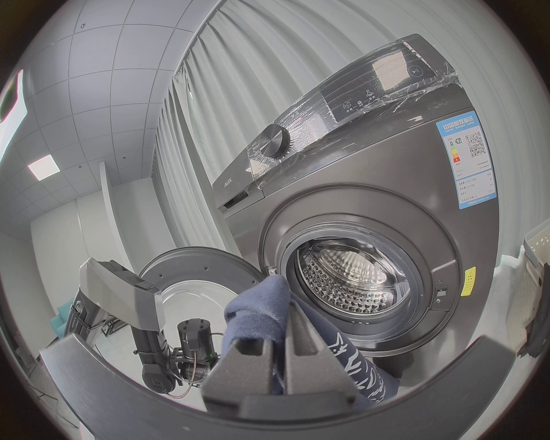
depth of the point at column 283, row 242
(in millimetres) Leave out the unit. 345
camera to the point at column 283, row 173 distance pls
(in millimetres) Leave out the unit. 262
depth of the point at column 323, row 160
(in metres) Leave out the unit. 0.210
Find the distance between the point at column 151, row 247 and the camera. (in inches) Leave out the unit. 115.6
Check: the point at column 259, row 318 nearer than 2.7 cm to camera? no
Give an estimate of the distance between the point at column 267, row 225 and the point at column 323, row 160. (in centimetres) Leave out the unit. 19.7
